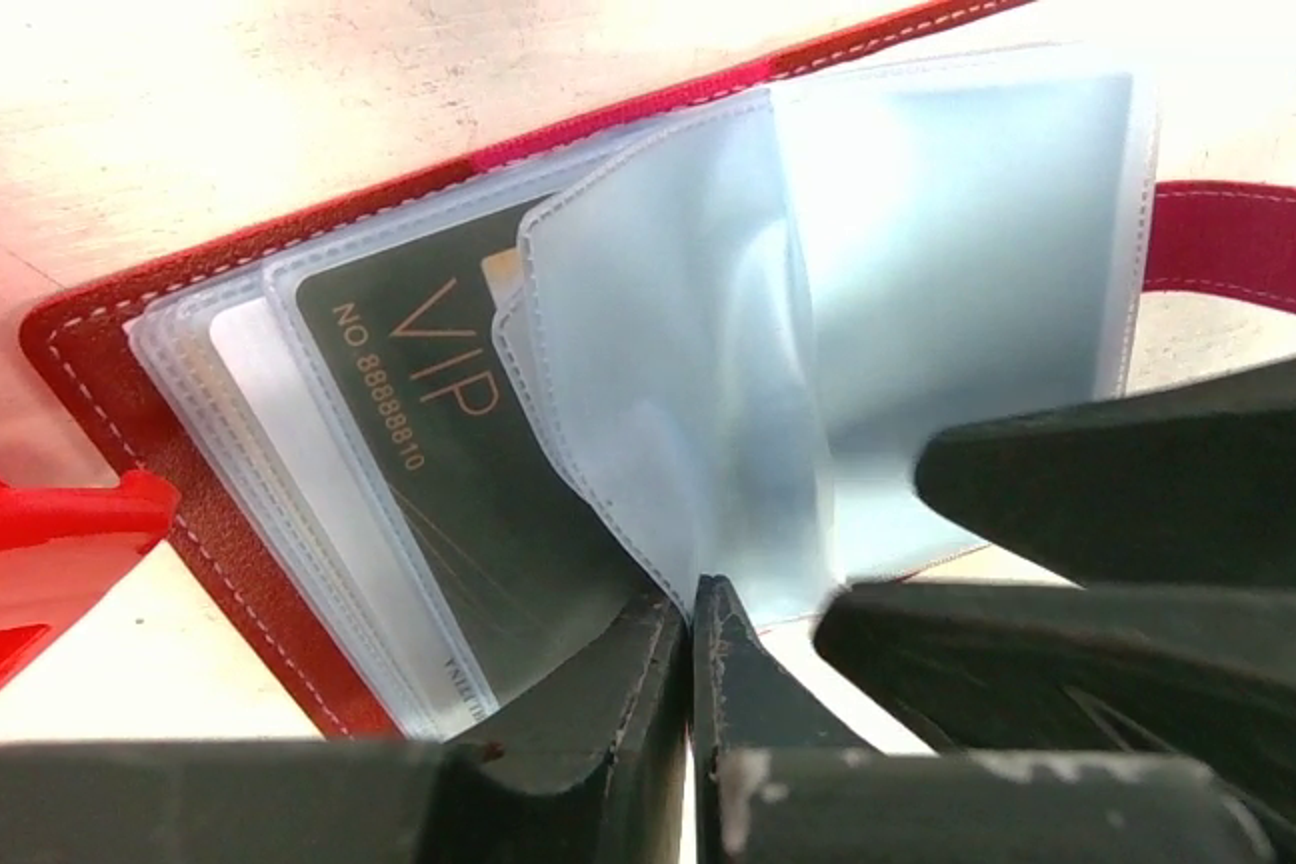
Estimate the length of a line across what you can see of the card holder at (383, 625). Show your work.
Real span ~ 17.3 cm
Opposite edges: (177, 542), (1198, 184)
Apparent span = sqrt((1198 - 177)**2 + (542 - 184)**2) = 1082 px
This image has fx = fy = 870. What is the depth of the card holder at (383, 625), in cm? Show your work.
Distance = focal length * real span / apparent span = 870 * 17.3 / 1082 = 13.9 cm
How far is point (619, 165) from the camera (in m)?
0.119
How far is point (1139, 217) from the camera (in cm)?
15.1
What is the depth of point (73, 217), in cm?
10.2
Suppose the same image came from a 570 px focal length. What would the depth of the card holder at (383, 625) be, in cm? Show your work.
Distance = focal length * real span / apparent span = 570 * 17.3 / 1082 = 9.1 cm
